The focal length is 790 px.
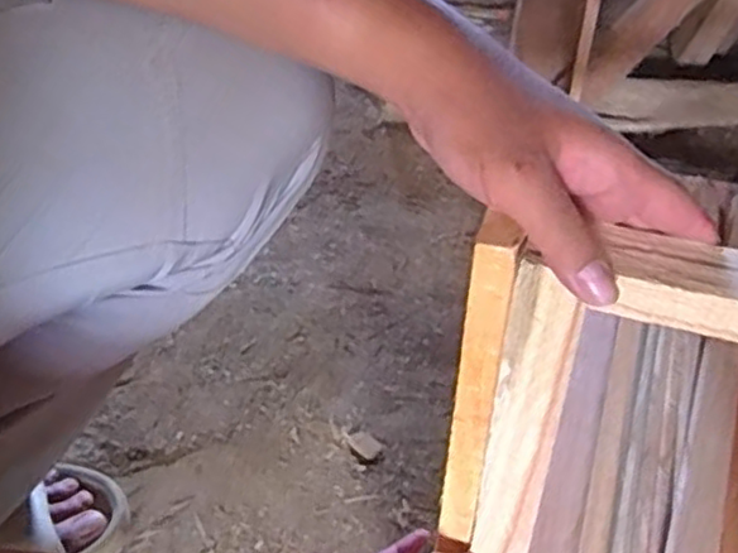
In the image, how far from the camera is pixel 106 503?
24.45 inches

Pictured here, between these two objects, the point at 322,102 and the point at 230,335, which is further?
the point at 230,335

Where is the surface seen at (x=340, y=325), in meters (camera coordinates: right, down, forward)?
(-0.029, 0.050, 0.797)

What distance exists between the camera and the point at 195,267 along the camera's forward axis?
1.347 feet

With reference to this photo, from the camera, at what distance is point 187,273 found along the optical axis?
41.2 centimetres

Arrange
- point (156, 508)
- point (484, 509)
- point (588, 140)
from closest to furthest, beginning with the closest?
1. point (588, 140)
2. point (484, 509)
3. point (156, 508)

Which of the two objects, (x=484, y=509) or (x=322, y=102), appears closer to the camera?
(x=322, y=102)

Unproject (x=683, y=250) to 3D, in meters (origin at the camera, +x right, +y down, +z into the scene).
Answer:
(0.145, -0.012, 0.372)

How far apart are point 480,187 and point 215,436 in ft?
1.453

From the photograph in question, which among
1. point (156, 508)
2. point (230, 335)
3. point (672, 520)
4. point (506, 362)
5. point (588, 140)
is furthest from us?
point (230, 335)

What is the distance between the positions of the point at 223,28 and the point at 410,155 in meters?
0.670

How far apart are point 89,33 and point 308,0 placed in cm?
10.2

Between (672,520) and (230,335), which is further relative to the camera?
(230,335)

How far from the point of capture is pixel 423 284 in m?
0.838

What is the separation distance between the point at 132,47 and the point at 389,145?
0.700 m

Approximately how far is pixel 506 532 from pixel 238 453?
11.10 inches

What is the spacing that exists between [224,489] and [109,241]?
0.354 meters

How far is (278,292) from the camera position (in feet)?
2.741

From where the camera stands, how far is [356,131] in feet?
3.508

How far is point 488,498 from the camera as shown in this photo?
18.56 inches

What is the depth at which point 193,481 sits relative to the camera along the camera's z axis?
2.177ft

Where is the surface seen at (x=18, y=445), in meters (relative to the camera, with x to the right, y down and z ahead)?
(-0.250, 0.120, 0.550)

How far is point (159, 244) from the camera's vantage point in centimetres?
37.5
